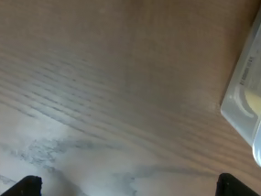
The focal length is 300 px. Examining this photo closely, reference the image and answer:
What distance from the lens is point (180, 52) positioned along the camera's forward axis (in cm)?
28.3

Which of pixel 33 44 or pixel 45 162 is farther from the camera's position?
pixel 45 162

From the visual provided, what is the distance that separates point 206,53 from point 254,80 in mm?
61

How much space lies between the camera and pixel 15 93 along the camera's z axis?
0.277 m

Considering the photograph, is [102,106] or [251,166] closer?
[102,106]

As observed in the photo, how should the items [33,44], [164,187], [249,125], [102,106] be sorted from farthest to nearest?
1. [164,187]
2. [102,106]
3. [33,44]
4. [249,125]

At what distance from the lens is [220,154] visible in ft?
1.026

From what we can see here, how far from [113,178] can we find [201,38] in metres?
0.164

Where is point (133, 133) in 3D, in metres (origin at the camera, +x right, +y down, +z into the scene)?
(0.002, 0.035, 0.298)

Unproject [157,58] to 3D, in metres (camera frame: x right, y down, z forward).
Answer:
(0.025, -0.037, 0.282)

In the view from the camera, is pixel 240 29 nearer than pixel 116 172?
Yes

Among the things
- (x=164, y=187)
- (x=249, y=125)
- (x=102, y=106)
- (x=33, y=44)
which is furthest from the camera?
(x=164, y=187)

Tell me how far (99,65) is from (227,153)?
6.31 inches

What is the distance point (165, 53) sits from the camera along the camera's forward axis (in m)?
0.281

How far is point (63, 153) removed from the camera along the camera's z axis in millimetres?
296

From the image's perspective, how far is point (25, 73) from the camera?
0.897 feet

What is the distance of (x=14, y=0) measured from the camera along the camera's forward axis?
257 millimetres

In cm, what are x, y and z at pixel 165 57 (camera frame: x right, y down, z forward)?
(3.3, -3.9, 28.2)

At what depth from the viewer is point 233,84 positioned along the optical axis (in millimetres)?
283

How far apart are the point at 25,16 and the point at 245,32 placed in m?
0.206

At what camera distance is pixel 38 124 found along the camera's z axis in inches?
11.29

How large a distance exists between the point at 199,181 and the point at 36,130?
176 millimetres

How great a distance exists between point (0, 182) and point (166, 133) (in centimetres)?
17.4
